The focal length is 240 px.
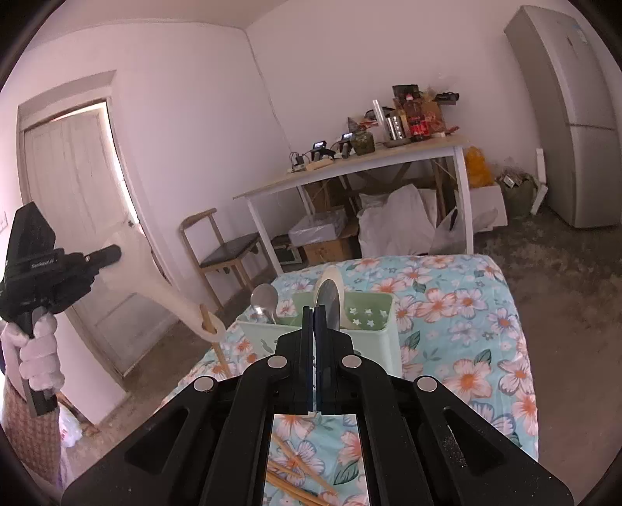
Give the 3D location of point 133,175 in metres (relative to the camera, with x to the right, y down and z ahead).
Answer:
(-1.252, -0.545, 1.196)

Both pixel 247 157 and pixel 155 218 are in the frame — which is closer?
pixel 155 218

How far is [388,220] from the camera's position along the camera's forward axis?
1.398m

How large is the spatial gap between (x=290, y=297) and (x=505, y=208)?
5.157ft

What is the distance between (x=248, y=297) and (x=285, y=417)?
152.3cm

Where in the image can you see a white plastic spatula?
(156,280)

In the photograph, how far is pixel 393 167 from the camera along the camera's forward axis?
5.922 ft

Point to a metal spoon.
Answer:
(329,308)

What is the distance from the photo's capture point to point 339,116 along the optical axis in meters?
1.942

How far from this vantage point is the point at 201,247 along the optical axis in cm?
157.1

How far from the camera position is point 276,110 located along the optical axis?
7.288 feet

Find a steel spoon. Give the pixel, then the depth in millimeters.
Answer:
(265, 301), 331 millimeters

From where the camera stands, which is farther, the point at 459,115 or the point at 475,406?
the point at 459,115

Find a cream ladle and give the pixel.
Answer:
[331,276]

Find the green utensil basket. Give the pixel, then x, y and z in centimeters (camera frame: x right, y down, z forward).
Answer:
(373,323), at (5.7, 6.9, 23.6)

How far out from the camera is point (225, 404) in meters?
0.063

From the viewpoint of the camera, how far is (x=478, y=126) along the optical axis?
138.5 centimetres

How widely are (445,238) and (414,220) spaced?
36.4 cm

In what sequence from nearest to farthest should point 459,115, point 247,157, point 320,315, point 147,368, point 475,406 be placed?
point 320,315 → point 475,406 → point 147,368 → point 459,115 → point 247,157

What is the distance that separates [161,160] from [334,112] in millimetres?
1545

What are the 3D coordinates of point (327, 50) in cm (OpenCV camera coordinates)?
(9.0, -192.1, 162.6)

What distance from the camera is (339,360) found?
7.9cm
